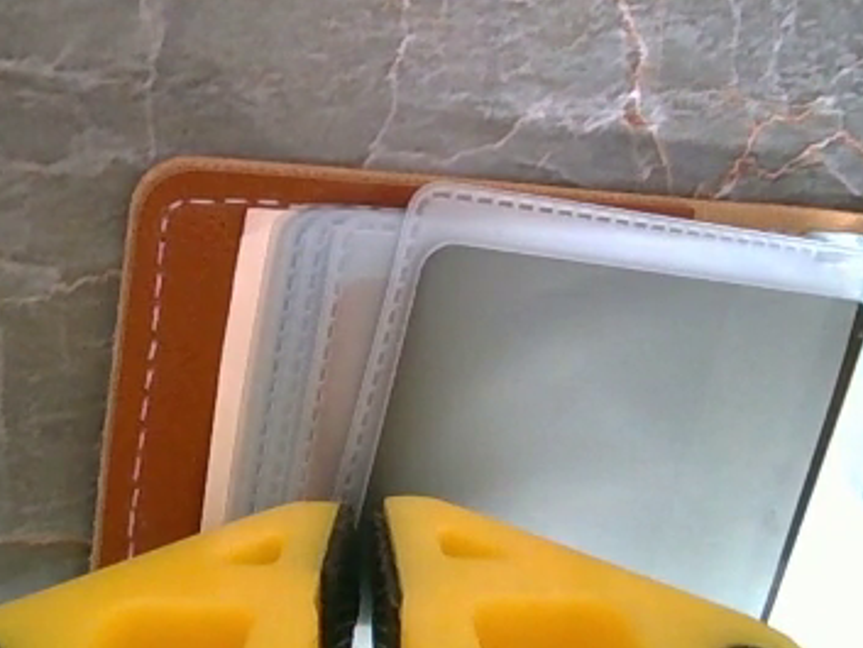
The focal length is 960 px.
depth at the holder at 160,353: 8.7 cm
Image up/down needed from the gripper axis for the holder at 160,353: up
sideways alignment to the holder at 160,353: 1.8 cm to the left
